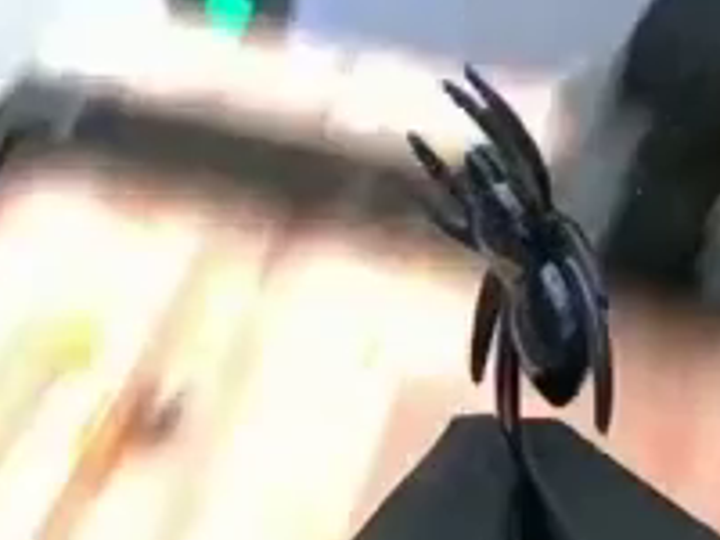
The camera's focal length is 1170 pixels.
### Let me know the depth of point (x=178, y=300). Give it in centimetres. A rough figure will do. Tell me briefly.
59cm from the camera.

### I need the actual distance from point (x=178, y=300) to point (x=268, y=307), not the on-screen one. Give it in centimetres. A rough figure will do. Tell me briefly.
4cm or so.

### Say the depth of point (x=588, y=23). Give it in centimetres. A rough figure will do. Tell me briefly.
Point (x=588, y=23) sits about 152cm away.

